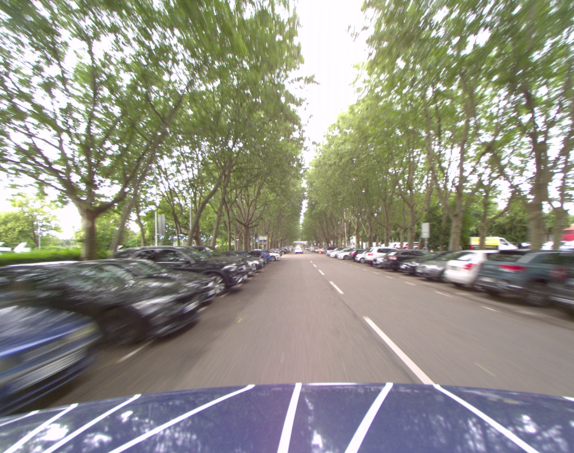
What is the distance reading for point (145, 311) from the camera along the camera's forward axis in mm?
4372

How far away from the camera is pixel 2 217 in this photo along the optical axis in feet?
206

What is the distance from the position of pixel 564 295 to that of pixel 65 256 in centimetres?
2507

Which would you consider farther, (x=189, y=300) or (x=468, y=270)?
(x=468, y=270)

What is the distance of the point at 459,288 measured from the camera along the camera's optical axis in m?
10.2

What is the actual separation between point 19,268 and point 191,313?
16761 millimetres

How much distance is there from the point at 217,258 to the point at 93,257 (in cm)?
1247

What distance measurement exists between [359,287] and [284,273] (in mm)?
7374

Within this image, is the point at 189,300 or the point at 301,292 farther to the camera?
the point at 301,292

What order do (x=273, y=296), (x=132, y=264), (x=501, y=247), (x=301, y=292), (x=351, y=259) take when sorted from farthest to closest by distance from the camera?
(x=501, y=247), (x=351, y=259), (x=301, y=292), (x=273, y=296), (x=132, y=264)

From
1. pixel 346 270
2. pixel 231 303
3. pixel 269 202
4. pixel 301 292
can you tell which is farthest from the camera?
pixel 269 202

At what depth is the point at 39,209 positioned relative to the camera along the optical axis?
62.9 meters

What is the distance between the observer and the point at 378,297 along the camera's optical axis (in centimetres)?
849

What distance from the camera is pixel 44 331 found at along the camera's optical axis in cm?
318

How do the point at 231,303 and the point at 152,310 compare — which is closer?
the point at 152,310

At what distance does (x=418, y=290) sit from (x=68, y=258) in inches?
871

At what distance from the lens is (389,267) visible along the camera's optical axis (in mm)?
16398

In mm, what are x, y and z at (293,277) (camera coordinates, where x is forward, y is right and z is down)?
(14755, 409, 2855)

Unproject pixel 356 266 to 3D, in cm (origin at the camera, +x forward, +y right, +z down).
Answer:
(2234, 601, 346)

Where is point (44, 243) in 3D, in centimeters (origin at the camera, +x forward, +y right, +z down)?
(6547, -5647, 435)

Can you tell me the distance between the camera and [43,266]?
673 inches

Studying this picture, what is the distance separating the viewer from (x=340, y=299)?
26.6 ft

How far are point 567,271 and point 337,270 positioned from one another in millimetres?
13759
